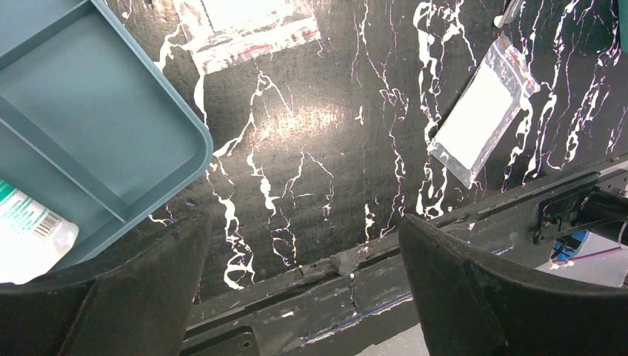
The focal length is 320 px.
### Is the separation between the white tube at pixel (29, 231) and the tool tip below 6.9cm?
No

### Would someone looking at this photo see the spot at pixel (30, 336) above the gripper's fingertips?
No.

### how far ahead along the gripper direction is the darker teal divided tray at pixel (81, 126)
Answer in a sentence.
To be level with the darker teal divided tray at pixel (81, 126), the gripper must still advance 70mm.

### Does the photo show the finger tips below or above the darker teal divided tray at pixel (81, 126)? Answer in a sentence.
The finger tips appear below the darker teal divided tray at pixel (81, 126) in the photo.

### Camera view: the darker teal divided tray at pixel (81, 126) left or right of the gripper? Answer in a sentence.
The side of the gripper that the darker teal divided tray at pixel (81, 126) is on is the left.

